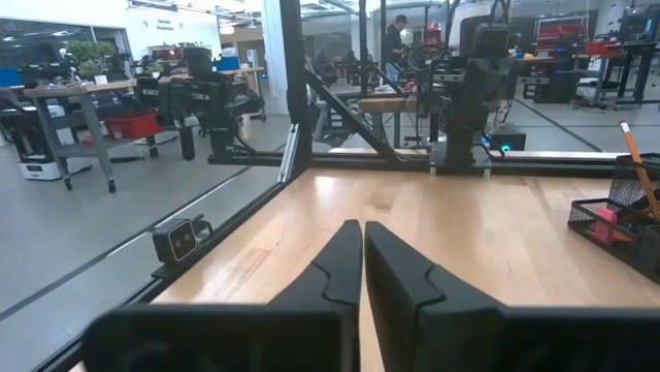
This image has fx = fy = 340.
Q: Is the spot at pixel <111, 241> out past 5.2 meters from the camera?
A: no
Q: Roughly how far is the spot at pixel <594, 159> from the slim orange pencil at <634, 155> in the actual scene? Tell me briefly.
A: It's about 0.27 meters.
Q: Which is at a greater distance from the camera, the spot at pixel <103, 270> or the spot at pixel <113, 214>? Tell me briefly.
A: The spot at pixel <113, 214>.
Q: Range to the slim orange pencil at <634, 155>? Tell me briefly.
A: Somewhere near 0.44 meters.
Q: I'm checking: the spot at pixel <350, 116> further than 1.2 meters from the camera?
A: no
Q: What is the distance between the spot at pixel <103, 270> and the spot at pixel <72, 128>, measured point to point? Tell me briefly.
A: About 2.12 meters.
